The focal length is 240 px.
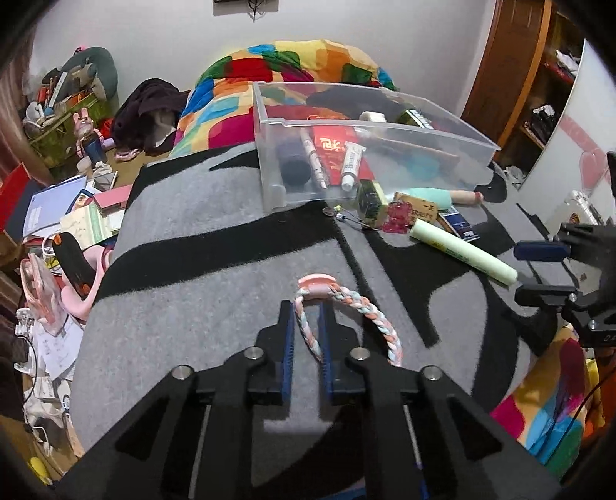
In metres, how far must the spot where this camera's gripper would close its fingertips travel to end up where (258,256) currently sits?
0.051

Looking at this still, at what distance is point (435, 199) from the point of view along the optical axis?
0.622 feet

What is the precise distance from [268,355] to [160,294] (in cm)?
9.5

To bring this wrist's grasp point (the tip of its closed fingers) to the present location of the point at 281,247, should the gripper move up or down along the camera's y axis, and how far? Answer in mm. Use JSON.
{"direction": "up", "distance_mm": 35}

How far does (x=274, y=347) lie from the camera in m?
0.085

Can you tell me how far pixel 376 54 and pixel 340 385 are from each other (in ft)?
6.819

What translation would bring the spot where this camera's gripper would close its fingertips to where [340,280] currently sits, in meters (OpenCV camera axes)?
(0.020, -0.014, 0.019)

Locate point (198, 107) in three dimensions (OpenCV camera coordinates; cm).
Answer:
(-33.3, -42.7, 57.1)

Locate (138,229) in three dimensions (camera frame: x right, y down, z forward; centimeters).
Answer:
(-14.3, -1.6, 16.2)

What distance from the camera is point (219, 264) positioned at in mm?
149

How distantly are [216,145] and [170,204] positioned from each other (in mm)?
245

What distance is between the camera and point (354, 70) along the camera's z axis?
0.719 m

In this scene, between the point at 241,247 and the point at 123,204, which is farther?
the point at 123,204

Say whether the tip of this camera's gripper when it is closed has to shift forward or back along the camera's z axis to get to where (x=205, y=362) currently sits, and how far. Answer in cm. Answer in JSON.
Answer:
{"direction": "back", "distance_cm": 2.3}

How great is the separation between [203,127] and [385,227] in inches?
18.22

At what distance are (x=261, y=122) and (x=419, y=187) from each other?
162mm

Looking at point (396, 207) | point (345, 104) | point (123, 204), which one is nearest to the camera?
point (396, 207)

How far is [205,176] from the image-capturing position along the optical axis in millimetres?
201

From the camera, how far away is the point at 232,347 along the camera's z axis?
0.380ft

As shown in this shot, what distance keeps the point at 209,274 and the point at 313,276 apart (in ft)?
0.221

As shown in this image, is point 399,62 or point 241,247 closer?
point 241,247

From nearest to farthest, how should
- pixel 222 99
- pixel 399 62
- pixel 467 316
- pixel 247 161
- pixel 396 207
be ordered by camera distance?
pixel 467 316
pixel 396 207
pixel 247 161
pixel 222 99
pixel 399 62

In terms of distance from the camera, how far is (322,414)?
3.76 inches

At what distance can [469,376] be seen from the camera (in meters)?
0.106

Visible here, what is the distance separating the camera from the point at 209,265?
0.485 feet

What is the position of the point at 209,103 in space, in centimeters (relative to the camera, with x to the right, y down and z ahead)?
(-28.9, -42.4, 55.5)

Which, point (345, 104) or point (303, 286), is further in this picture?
point (345, 104)
